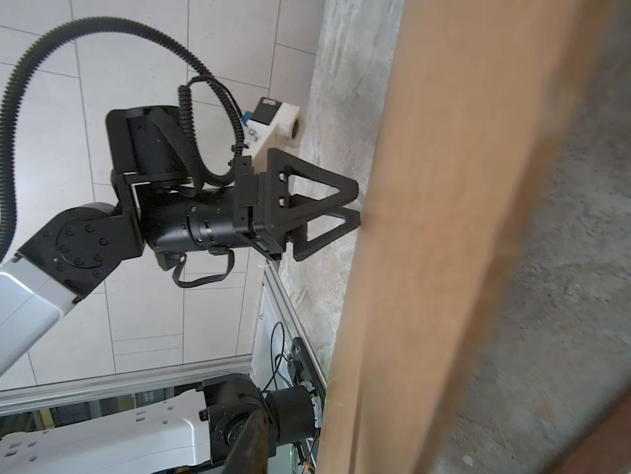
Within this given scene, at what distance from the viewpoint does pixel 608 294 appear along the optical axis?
5.74 inches

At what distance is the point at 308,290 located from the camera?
48.3 cm

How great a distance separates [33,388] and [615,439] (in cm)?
86.3

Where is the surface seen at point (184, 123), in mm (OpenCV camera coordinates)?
(-111, -89, 270)

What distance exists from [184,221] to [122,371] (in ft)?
1.86

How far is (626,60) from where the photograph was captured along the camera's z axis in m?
0.14

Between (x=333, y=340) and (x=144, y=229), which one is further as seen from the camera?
(x=333, y=340)

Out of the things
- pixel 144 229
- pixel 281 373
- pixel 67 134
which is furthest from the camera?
pixel 281 373

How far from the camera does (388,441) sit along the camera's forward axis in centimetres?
25.4

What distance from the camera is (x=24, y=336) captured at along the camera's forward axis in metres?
0.27

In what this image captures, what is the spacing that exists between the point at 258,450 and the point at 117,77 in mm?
537

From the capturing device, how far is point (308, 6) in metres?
0.50

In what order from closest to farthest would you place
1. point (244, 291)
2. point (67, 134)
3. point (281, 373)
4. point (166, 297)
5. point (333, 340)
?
point (333, 340) < point (67, 134) < point (281, 373) < point (166, 297) < point (244, 291)

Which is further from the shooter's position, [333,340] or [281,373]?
[281,373]

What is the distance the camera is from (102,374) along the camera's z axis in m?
0.66

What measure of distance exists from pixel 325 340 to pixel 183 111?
1.015 feet

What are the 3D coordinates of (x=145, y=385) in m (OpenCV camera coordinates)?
(-0.387, 0.317, 0.698)

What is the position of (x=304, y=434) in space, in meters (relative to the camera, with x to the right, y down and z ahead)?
(-0.014, 0.244, 0.398)

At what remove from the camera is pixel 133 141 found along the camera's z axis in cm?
27.7

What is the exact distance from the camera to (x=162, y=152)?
280mm

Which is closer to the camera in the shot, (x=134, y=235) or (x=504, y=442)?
(x=504, y=442)

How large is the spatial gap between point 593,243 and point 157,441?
40.9 cm

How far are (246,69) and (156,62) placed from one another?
0.427 feet
